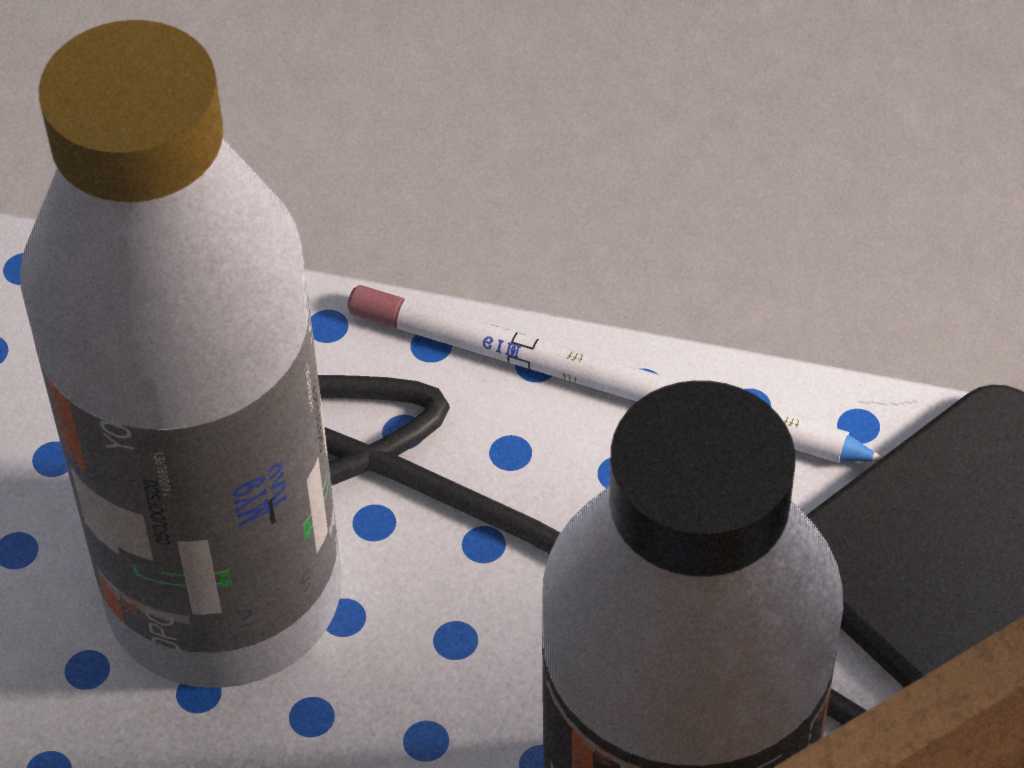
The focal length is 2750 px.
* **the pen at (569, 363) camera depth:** 62.1 centimetres
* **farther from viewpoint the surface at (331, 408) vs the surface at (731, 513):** The surface at (331, 408)
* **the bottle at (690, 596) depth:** 45.2 centimetres
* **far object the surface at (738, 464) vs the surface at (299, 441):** The surface at (299, 441)
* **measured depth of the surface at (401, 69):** 173.5 centimetres
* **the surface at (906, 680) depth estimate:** 57.5 centimetres
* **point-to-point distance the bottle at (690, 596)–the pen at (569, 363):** 17.5 centimetres
